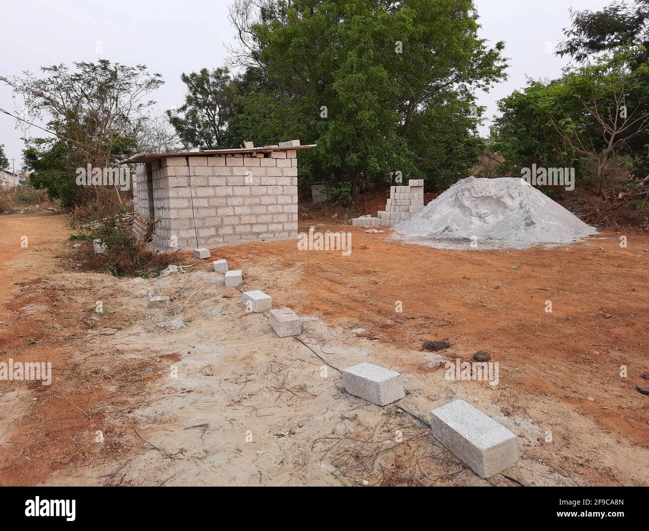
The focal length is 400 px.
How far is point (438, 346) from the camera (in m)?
4.46
